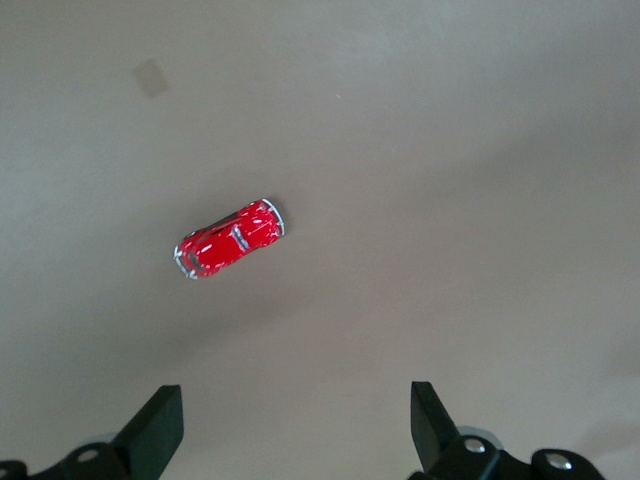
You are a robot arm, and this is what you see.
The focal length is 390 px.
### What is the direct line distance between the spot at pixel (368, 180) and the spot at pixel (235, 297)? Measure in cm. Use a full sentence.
The vector from the spot at pixel (368, 180) to the spot at pixel (235, 297) has a length of 19.7 centimetres.

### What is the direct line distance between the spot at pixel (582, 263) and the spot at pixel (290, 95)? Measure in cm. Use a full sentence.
The vector from the spot at pixel (582, 263) to the spot at pixel (290, 95) has a length of 40.2 centimetres.

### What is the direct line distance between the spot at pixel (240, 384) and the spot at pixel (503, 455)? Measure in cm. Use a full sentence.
The vector from the spot at pixel (240, 384) to the spot at pixel (503, 455) has a length of 41.6 centimetres.

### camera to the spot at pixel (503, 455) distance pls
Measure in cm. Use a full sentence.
From the lens, the spot at pixel (503, 455) is about 10.3 centimetres away.

